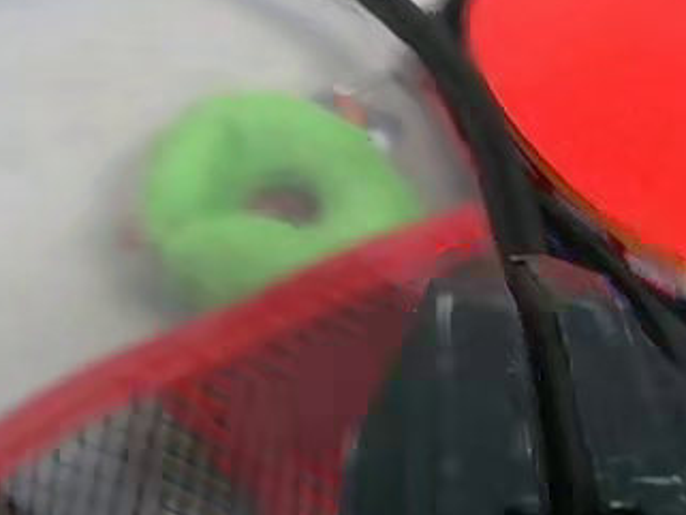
Operator: Work out whether the spot at pixel 531,389 or the spot at pixel 605,268 is the more distant one. Format: JSON
Robot: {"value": "spot at pixel 605,268"}
Operator: What is the depth value of the spot at pixel 186,383? Give it in cm. Format: JSON
Robot: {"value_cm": 13.6}
Operator: What is the distance between the camera and the spot at pixel 684,460? Give it in cm. Format: JSON
Robot: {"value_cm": 6.2}
Operator: Work out how far the spot at pixel 533,477 is from the camera's viewpoint. Give it in cm. Format: JSON
Robot: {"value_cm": 6.2}
Operator: Could you estimate how far the spot at pixel 610,466 is from the camera? Give it in cm. Format: JSON
Robot: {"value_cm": 6.2}
Operator: Please give distance of the spot at pixel 684,460 from the spot at pixel 531,389. Give it in cm. Format: JSON
Robot: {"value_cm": 1.3}
